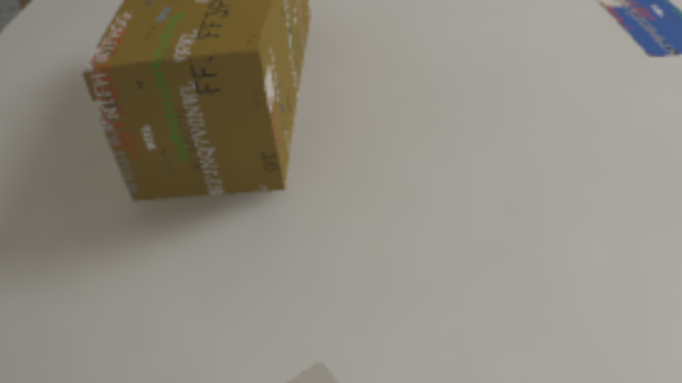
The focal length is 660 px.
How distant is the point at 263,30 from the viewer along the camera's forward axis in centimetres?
25.1

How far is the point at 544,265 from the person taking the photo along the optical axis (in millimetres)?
250

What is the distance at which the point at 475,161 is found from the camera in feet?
0.969

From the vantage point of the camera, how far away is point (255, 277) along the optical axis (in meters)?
0.260

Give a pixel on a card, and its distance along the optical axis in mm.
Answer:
(653, 21), 378 mm

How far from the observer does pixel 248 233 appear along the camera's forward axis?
27.7cm

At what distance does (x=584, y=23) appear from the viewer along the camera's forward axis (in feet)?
1.236
